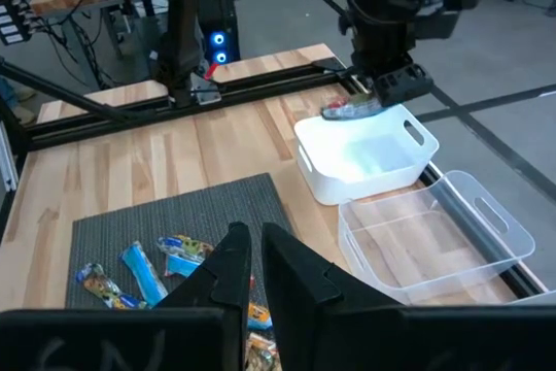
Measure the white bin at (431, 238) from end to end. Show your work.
True size ≈ 20.6 cm
Edges: (349, 263), (510, 215)
Size in pixels = √((510 − 349)² + (263 − 215)²) = 168 px
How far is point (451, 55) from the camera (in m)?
2.327
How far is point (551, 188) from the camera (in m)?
1.518
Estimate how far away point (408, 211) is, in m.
0.522
